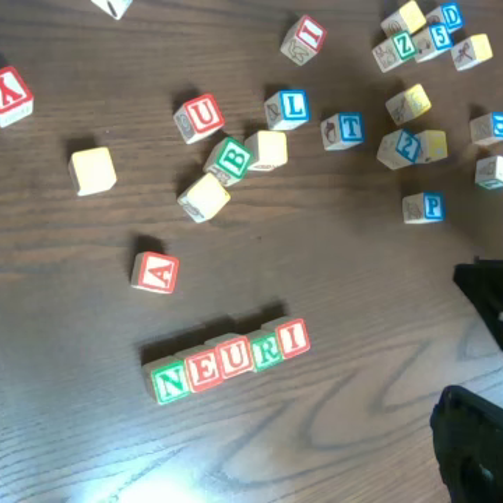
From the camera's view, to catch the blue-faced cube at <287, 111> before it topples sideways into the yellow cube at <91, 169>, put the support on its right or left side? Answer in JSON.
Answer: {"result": "left"}
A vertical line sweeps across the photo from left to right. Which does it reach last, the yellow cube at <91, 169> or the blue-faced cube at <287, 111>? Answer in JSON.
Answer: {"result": "the blue-faced cube"}
